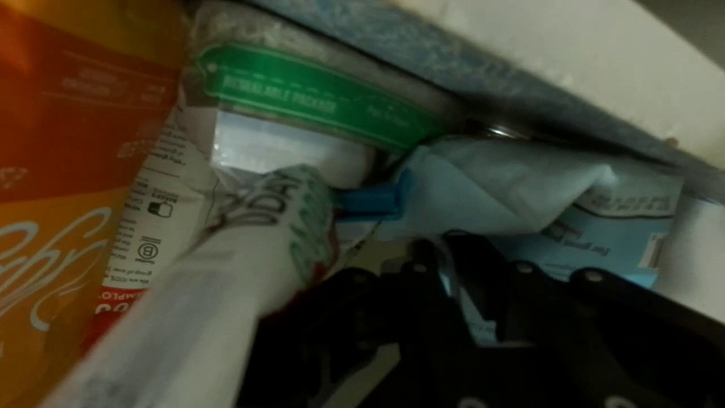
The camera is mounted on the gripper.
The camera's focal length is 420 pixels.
<question>Could you estimate how far the green-labelled package at (317, 97) is from the camera, in inches? Tell me briefly.</question>
<answer>Maybe 4.7 inches.</answer>
<question>Tell me how far into the scene the orange packet at (62, 187) sits, measured from the camera. In inches, please. Tell me briefly.</question>
<answer>4.3 inches.</answer>
<question>Range to the blue clip at (371, 202), in inches? Answer in a sentence.</question>
<answer>Its depth is about 5.5 inches.</answer>
<question>Report the depth value at the white printed bag at (226, 283). In inches, please. Tell me briefly.</question>
<answer>Roughly 3.4 inches.</answer>
<question>Please tell me whether the point at (240, 163) or the point at (429, 223) is farther from the camera. Answer in a sentence.</question>
<answer>The point at (429, 223) is farther.</answer>
<question>How far is the point at (82, 164) from where the picture was taken, in inches? Answer in a sentence.</question>
<answer>The depth is 4.4 inches.</answer>
<question>Estimate the camera's range to the point at (312, 56). In inches, please. Tell me briefly.</question>
<answer>Somewhere near 4.5 inches.</answer>
